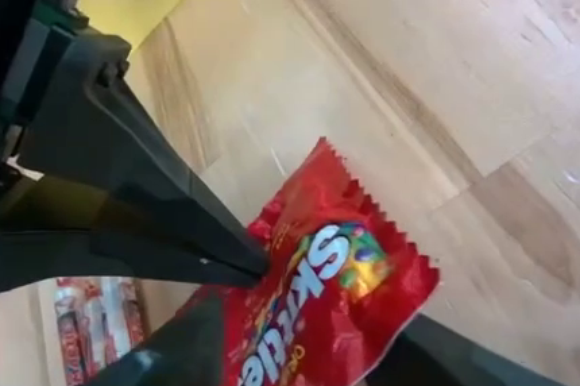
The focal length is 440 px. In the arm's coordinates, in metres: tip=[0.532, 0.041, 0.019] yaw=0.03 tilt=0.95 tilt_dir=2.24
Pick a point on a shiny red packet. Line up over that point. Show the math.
Shiny red packet: at (317, 321)
Where the gripper would land: (314, 315)
Gap right in the image ≈ 0.001 m
Gap up in the image ≈ -0.002 m
Image right, in the arm's axes = (cos(yaw), sin(yaw)) = (cos(0.03), sin(0.03)) = (1.000, 0.030)
Image up, in the arm's axes = (-sin(yaw), cos(yaw)) = (-0.030, 1.000)
Move = gap right * image right + gap up * image up = 0.001 * (1.000, 0.030) + (-0.002) * (-0.030, 1.000) = (0.001, -0.002) m
Target = tip + move = (0.532, 0.041) + (0.001, -0.002) = (0.533, 0.039) m
Distance to move = sqrt(0.001^2 + (-0.002)^2) = 0.002 m
Lined up before the move (within 0.02 m)? 0.002 < 0.02, so yes
